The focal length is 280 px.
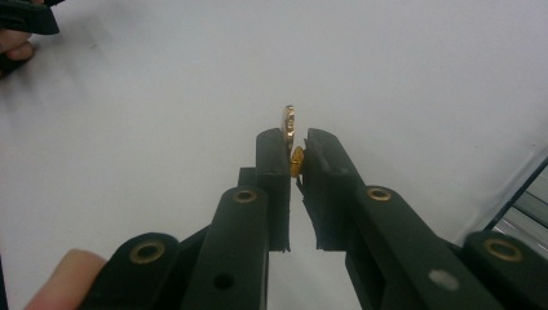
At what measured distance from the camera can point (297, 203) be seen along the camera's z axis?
183mm

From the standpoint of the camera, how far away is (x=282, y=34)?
0.926ft

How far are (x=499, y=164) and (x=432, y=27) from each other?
5.67 inches

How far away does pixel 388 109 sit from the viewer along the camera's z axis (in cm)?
21.2

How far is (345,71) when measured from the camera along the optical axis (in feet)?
0.788

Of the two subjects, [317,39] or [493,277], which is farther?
[317,39]

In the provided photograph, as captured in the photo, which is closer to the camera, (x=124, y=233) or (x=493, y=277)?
(x=493, y=277)

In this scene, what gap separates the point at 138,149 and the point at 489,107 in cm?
26.7

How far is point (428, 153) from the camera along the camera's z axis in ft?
0.613

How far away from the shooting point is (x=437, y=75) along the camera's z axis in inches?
8.74

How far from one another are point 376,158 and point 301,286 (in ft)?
0.315

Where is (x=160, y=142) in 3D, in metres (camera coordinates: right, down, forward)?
(-0.092, -0.010, 0.230)

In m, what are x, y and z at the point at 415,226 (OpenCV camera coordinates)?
(0.031, 0.016, 0.062)

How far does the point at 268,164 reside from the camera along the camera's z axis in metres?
0.085

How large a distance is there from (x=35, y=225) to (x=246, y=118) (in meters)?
0.177

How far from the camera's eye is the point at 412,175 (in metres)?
0.180

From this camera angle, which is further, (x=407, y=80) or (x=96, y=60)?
(x=96, y=60)
